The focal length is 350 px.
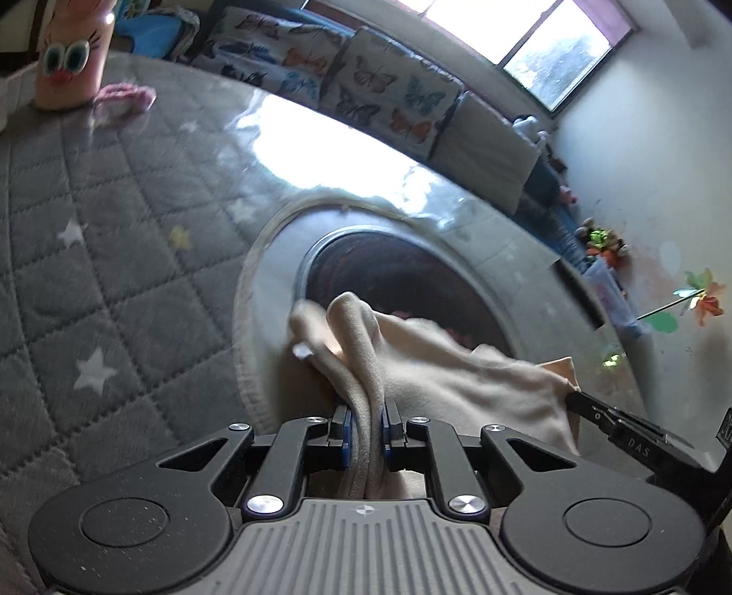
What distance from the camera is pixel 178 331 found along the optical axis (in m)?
0.17

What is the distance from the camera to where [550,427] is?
0.755ft

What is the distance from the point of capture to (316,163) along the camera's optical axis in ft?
1.18

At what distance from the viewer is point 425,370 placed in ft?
0.68

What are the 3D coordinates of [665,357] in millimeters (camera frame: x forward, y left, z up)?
(1200, -1456, -257)

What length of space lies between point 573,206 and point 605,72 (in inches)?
54.78

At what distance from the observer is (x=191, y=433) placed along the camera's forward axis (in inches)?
5.62

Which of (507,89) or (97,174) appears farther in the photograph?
(507,89)

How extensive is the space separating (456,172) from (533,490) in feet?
6.16

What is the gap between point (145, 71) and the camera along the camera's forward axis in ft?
1.04

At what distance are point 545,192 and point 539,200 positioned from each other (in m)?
0.07

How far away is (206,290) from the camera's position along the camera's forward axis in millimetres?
196

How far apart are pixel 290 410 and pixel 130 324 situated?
101 mm

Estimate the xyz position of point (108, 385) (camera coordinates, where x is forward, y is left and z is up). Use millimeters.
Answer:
(131, 126, -40)

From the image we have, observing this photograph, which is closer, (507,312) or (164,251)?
(164,251)

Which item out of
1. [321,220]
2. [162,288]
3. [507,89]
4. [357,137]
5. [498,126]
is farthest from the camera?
[507,89]

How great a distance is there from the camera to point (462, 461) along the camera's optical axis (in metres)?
0.08

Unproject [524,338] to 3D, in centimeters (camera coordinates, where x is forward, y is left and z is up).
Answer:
(37.2, -18.4, -4.6)

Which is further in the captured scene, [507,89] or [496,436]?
[507,89]

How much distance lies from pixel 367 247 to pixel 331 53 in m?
1.51

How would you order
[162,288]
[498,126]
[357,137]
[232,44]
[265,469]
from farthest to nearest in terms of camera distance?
[498,126] → [232,44] → [357,137] → [162,288] → [265,469]

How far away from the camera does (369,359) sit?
15.3cm

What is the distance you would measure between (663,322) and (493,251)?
1.44 metres
